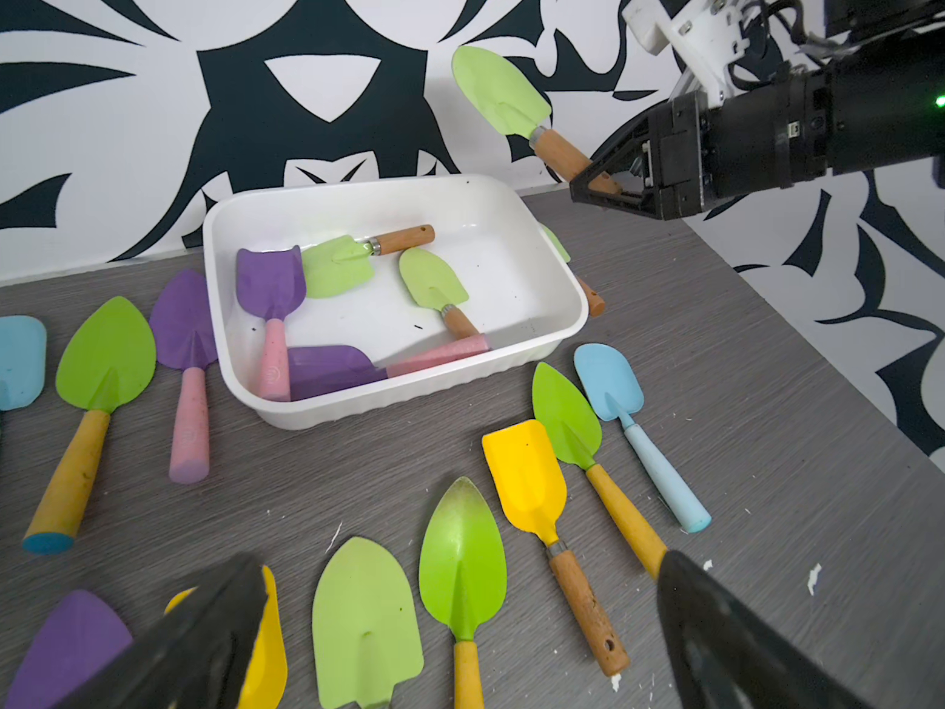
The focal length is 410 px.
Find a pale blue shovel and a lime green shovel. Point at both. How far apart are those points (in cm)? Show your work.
Pale blue shovel: at (615, 393), depth ≈ 45.9 cm
Lime green shovel: at (461, 560), depth ≈ 33.2 cm
Gap in the image plane ≈ 21.0 cm
Depth gap = 45.9 − 33.2 = 12.7 cm
Total distance = √(gap in the image plane² + depth gap²) = √(21.0² + 12.7²) = 24.5 cm
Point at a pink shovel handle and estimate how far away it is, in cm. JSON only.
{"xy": [190, 431], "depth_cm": 31.7}
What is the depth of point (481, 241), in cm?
54.3
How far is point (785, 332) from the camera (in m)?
0.590
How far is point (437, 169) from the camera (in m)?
0.590
